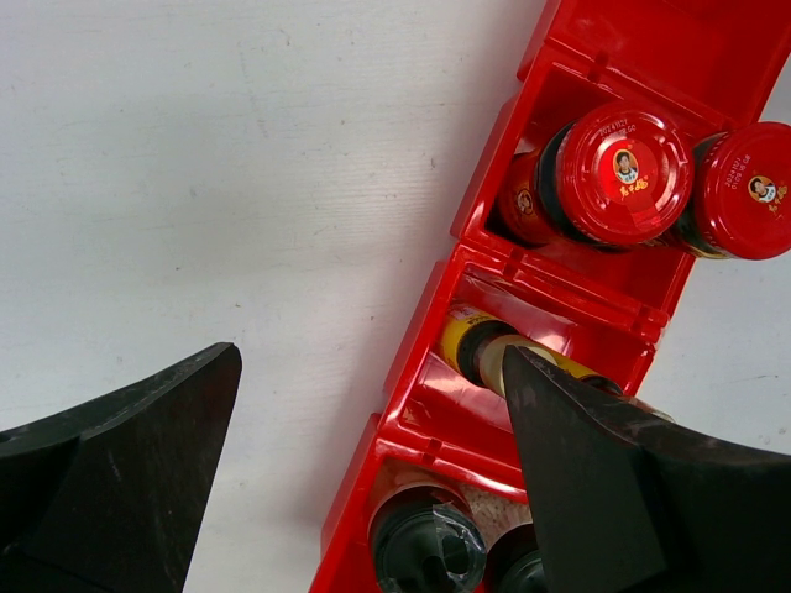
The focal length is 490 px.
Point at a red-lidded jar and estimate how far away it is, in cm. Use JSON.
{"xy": [608, 184], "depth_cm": 22.0}
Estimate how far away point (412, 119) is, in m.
0.341
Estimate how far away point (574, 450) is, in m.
0.094
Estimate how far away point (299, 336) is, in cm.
34.7
